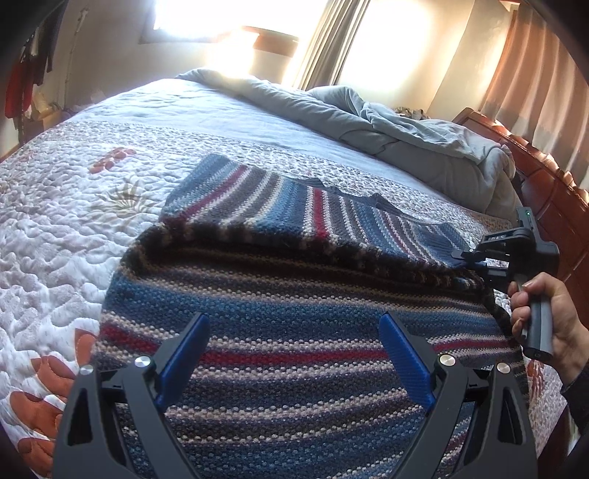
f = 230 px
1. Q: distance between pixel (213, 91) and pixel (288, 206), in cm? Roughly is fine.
98
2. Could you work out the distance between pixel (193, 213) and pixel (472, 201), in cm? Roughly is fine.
91
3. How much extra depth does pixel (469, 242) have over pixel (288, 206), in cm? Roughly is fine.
20
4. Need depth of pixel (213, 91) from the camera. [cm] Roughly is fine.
83
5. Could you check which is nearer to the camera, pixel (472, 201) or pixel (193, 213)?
pixel (193, 213)
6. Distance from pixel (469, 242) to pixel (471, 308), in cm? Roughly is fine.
32
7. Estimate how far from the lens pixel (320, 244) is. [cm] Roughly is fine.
21
